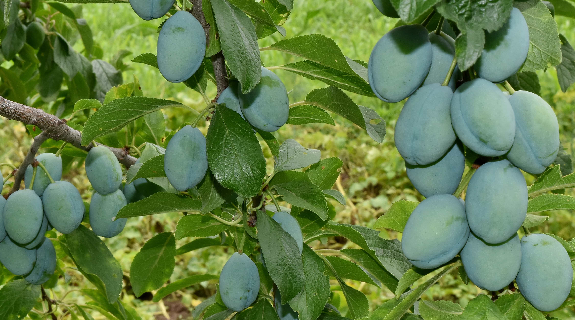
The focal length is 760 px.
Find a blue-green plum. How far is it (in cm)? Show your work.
Position in the image: (496, 201)
Endpoints: (491, 243), (501, 160)
Size in the image = √((501 - 491)² + (243 - 160)²) = 84 px
Real size ≈ 4.7 cm
Distance = focal length · real size / size in the image = 760 · 4.7 / 84 = 42.5 cm
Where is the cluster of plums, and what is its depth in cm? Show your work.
Position in the image: (485, 136)
Endpoints: (382, 3), (540, 309)
Size in the image = √((540 - 382)² + (309 - 3)²) = 344 px
Real size ≈ 19.6 cm
Distance = focal length · real size / size in the image = 760 · 19.6 / 344 = 43.3 cm
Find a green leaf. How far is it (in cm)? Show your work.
Position in the image: (121, 115)
Endpoints: (83, 131), (178, 102)
Size in the image = √((178 - 83)² + (131 - 102)²) = 99 px
Real size ≈ 7.0 cm
Distance = focal length · real size / size in the image = 760 · 7.0 / 99 = 53.7 cm
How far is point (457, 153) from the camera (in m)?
0.460
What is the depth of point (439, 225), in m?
0.439
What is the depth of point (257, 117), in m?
0.517
